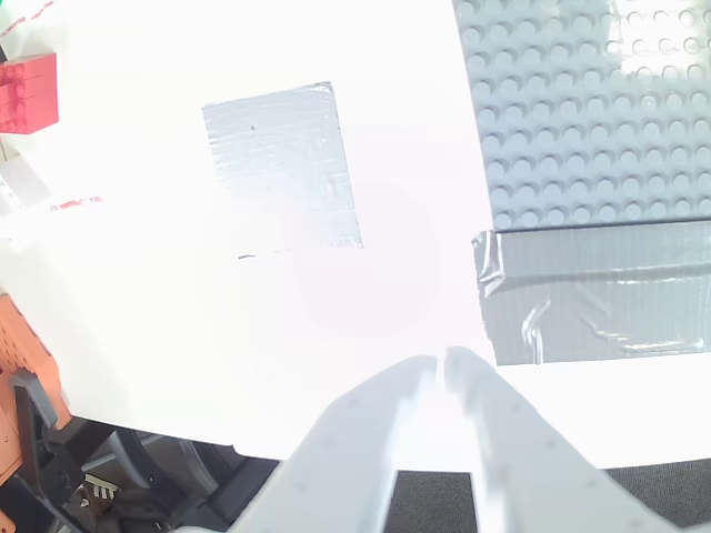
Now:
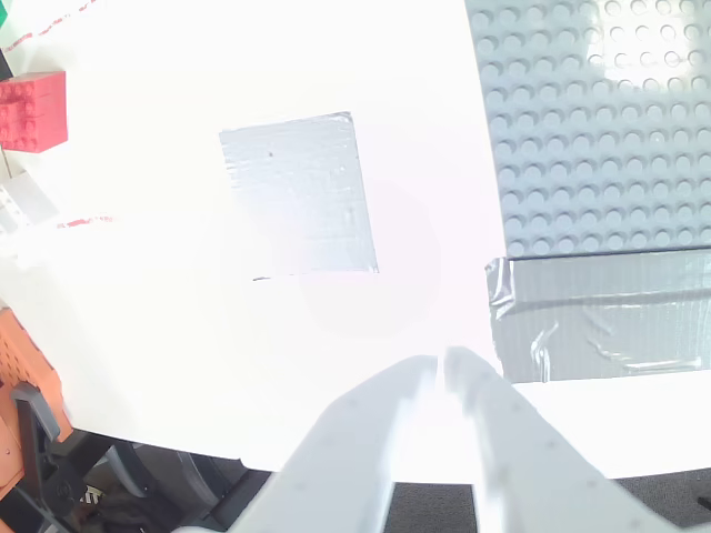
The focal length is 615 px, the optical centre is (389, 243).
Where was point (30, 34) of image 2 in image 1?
[23, 19]
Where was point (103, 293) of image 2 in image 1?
[95, 275]
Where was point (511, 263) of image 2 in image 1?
[498, 236]
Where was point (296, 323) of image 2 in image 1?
[282, 301]
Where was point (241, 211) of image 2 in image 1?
[225, 187]
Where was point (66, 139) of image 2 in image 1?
[57, 120]
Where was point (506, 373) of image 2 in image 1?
[497, 355]
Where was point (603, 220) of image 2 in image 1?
[594, 190]
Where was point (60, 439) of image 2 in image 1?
[58, 426]
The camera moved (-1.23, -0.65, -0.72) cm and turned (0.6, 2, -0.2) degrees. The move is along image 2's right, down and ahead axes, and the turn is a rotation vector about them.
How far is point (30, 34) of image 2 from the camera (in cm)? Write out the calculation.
Match in image 1: (23, 19)
Lens distortion: too large to triangulate
Estimated depth ≈ 21.2 cm
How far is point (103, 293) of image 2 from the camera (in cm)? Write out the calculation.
Match in image 1: (95, 275)
Lens distortion: too large to triangulate
Estimated depth ≈ 25.7 cm
